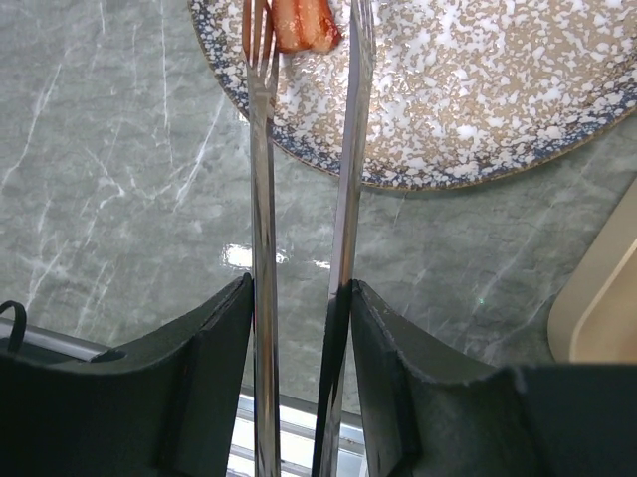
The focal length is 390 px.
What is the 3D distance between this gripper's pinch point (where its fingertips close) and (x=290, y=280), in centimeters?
10.5

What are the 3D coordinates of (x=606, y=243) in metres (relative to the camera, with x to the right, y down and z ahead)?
(0.140, 0.001, 0.187)

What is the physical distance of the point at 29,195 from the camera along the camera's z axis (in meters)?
0.296

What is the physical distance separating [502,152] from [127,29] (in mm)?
251

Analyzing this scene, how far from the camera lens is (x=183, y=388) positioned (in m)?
0.074

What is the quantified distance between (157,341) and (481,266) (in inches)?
7.49

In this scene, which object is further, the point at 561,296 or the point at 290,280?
the point at 290,280

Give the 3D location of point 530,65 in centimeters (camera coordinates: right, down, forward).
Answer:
(11.0, -9.1, 19.9)

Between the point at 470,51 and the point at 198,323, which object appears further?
the point at 470,51

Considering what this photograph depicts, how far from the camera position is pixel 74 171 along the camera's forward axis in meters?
0.284

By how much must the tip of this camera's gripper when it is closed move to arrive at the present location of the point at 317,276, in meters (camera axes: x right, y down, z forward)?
(0.006, 0.005, 0.099)

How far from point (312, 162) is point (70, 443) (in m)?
0.184

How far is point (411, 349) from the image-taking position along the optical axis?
8.2 cm

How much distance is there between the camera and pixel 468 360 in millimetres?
77

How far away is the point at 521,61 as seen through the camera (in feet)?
0.656

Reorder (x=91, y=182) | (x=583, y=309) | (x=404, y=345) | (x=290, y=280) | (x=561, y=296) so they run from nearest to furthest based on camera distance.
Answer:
(x=404, y=345), (x=583, y=309), (x=561, y=296), (x=290, y=280), (x=91, y=182)

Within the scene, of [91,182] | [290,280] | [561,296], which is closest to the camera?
[561,296]

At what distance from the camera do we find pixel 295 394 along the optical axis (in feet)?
0.857

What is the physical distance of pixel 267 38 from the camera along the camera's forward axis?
0.217m

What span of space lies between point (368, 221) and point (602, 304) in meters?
0.133

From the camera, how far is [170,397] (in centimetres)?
6.8

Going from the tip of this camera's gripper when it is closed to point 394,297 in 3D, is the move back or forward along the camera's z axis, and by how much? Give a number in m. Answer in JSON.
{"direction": "forward", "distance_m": 0.089}

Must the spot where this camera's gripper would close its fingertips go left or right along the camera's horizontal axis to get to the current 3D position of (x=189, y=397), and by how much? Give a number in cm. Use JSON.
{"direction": "left", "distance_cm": 2.0}

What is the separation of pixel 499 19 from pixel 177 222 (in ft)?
0.744

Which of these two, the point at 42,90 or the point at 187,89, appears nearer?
the point at 187,89

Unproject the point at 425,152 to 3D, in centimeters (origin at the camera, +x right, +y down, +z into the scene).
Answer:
(5.9, -4.8, 21.3)

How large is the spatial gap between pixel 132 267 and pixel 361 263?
166mm
